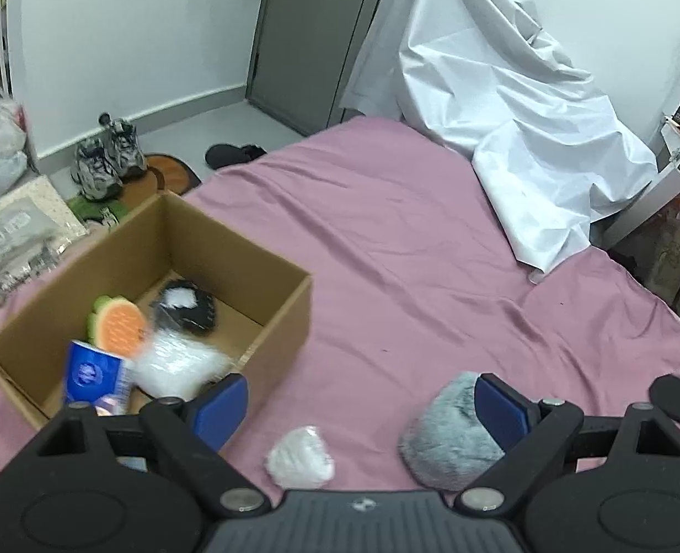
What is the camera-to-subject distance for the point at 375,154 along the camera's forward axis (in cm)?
57.1

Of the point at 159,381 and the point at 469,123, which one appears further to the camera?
the point at 469,123

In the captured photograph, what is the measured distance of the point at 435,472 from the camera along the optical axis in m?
0.25

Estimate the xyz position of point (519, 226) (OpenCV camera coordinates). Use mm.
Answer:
(237, -68, 507)

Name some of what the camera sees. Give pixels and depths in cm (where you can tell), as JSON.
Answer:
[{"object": "pink bedsheet", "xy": [395, 255], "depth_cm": 43.8}, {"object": "orange-and-green melon-slice plush", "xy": [116, 323], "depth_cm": 27.7}, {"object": "blue packet", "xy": [91, 374], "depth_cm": 23.8}, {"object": "open cardboard box", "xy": [279, 299]}, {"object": "white sheet", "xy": [505, 134], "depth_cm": 63.5}, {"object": "fluffy grey plush", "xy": [447, 437], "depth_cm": 25.0}]

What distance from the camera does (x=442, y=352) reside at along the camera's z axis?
0.36 meters

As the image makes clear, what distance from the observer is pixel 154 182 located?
1.09m

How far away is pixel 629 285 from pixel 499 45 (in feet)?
1.72

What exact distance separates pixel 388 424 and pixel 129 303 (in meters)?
0.23

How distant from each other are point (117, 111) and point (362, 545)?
4.694ft

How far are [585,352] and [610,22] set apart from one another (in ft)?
2.70

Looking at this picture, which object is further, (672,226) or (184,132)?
(184,132)

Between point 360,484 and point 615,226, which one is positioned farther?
point 615,226

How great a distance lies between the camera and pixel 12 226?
0.79 meters

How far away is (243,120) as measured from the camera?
1449 millimetres

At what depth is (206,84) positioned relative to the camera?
1.36 m

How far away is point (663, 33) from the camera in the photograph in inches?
23.47

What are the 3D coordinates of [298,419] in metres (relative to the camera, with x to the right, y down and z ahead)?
(-0.032, 0.108, 0.299)
